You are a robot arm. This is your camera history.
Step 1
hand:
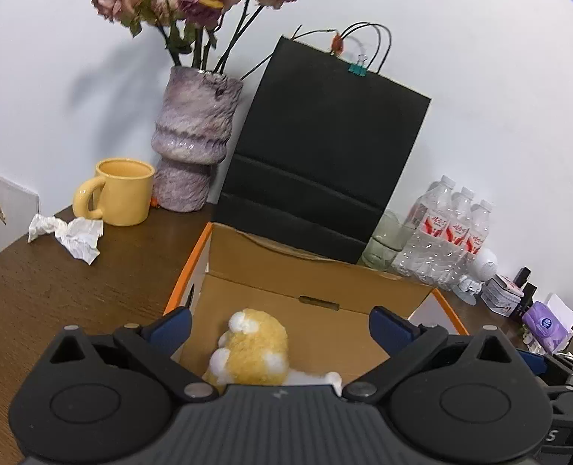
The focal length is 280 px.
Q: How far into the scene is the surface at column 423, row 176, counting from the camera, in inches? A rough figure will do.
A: 21 inches
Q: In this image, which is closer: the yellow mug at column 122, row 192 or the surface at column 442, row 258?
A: The yellow mug at column 122, row 192
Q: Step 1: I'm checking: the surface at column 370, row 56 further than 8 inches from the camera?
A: Yes
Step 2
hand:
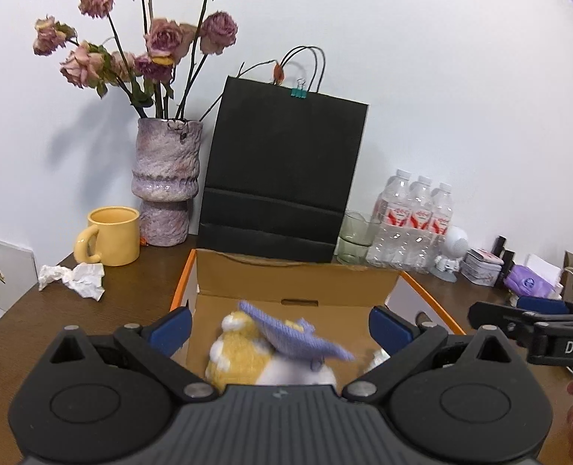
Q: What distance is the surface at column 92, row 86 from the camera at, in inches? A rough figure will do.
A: 12 inches
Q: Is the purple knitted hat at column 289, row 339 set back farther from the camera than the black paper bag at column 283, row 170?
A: No
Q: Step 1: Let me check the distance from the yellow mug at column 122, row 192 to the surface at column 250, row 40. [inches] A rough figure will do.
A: 14 inches
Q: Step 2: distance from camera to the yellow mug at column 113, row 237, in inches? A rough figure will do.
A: 15 inches
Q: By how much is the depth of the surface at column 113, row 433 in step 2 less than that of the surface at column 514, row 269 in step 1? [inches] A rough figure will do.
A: 22 inches
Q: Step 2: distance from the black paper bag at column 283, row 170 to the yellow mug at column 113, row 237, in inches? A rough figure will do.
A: 12 inches
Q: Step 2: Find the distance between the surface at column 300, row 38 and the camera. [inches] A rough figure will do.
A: 19 inches
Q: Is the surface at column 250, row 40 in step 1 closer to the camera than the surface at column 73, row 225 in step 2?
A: Yes
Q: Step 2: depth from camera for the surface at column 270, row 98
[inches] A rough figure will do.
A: 17 inches
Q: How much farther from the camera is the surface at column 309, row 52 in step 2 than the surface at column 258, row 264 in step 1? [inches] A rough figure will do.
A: 6 inches
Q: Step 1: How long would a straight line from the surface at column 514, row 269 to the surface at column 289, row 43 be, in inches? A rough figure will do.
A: 31 inches
